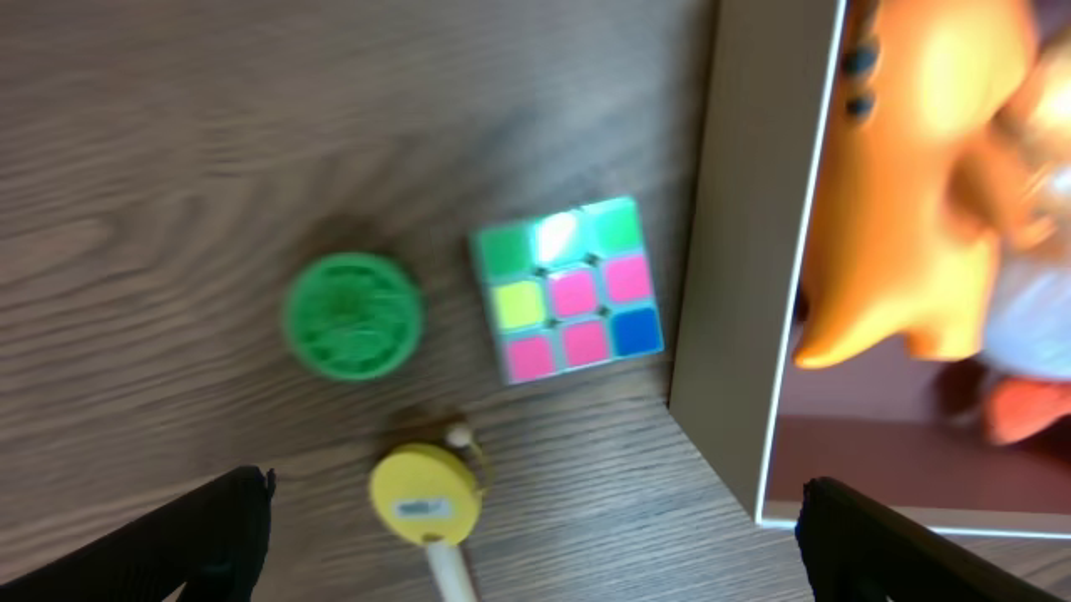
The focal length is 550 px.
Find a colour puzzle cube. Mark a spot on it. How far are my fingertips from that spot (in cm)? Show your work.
Where the fingertips would meet: pixel (532, 494), depth ≈ 9.5 cm
Colour puzzle cube: pixel (563, 268), depth ≈ 18.6 cm
Forward = object depth − fingertip depth = 18.6 − 9.5 = 9.1 cm
Right of the fingertips ≈ 1.0 cm
Down from the fingertips ≈ -4.5 cm
Straight-line distance = √(forward² + right² + down²) = √(9.1² + 1.0² + (-4.5)²) = 10.2 cm
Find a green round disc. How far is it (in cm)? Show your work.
Position in the image: (352, 315)
Opposite edges: (285, 316), (420, 316)
Span in pixels = 420 − 285 = 135 px
Actual span ≈ 5.3 cm
Distance = focal length × actual span ÷ span in pixels = 550 × 5.3 ÷ 135 = 21.6 cm
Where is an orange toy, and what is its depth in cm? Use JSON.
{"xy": [927, 181], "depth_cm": 18.7}
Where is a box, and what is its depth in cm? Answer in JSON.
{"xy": [787, 425], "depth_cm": 25.1}
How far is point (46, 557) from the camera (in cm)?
25.1
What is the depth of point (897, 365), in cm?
25.9
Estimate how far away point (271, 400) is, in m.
0.245
